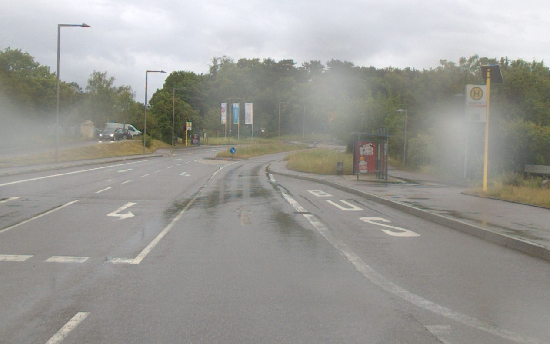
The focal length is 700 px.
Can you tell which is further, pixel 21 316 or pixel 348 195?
pixel 348 195

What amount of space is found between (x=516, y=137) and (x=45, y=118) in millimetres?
46464

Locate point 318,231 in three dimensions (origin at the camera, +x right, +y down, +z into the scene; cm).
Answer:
(79, 101, 1267)

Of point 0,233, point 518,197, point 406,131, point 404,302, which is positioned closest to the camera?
point 404,302

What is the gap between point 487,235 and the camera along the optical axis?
40.5 ft

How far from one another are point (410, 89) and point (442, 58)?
4538mm

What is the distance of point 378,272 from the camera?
28.2 ft

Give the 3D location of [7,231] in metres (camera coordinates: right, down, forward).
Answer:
(-4.37, 0.92, 11.40)

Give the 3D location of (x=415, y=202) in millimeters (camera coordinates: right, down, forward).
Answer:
(3616, 748, 18104)

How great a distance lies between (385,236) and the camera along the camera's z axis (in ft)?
39.3

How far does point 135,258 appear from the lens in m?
9.29

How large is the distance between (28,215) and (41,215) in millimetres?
340

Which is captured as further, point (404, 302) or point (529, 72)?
point (529, 72)

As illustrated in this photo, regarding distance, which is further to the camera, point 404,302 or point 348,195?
point 348,195

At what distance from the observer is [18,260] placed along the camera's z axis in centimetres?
882

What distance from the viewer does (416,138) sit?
52.1 meters

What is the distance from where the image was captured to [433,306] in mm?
6718

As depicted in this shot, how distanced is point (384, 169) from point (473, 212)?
73.5ft

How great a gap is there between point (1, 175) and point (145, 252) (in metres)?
17.3

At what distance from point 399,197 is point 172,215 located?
308 inches

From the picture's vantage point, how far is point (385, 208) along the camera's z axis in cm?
1726

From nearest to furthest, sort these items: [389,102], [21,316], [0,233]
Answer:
[21,316] < [0,233] < [389,102]

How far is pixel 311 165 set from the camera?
43980mm
